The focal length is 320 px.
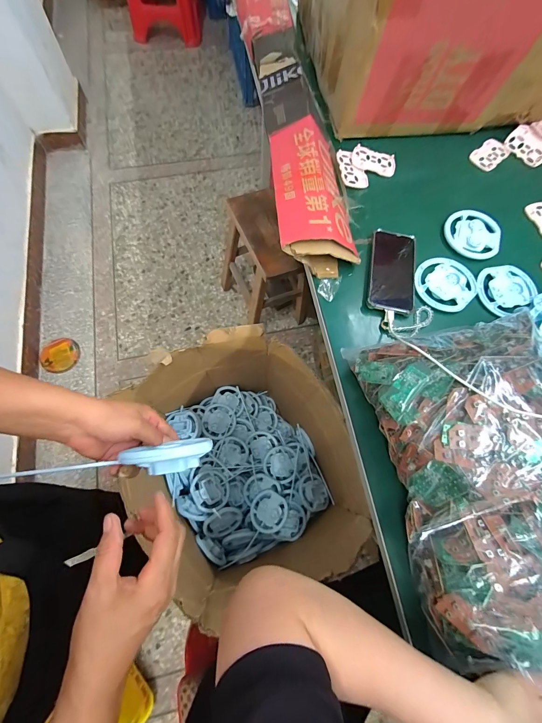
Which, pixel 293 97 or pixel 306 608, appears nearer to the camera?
pixel 306 608

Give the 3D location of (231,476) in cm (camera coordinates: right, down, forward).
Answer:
(-11.1, 32.4, 89.5)

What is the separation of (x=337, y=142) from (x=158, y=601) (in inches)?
32.31

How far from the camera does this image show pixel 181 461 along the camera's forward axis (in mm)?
339

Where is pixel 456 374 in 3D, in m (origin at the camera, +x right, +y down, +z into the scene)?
(0.228, 0.016, 0.393)

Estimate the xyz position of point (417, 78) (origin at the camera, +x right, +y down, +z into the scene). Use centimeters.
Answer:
(26.6, -51.2, 57.8)

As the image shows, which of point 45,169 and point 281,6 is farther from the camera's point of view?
point 45,169

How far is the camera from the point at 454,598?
0.348 m

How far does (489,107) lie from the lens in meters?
0.648

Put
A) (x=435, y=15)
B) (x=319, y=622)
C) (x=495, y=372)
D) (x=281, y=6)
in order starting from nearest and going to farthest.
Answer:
(x=319, y=622) < (x=495, y=372) < (x=435, y=15) < (x=281, y=6)

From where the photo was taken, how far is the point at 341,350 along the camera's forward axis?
48.8 cm

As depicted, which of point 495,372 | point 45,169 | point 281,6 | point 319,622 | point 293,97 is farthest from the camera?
point 45,169

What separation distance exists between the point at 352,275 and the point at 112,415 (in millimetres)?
431

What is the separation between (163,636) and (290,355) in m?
0.982

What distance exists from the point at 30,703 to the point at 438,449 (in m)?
0.523

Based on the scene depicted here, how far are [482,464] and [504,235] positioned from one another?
0.485 metres

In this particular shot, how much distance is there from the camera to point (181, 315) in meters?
1.342

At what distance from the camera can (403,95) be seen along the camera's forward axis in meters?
0.606

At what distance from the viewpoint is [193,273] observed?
141.1cm

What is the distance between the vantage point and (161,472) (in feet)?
1.091

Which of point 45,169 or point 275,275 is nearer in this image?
point 275,275

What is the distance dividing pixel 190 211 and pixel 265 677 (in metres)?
1.631

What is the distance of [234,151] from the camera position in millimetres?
1715
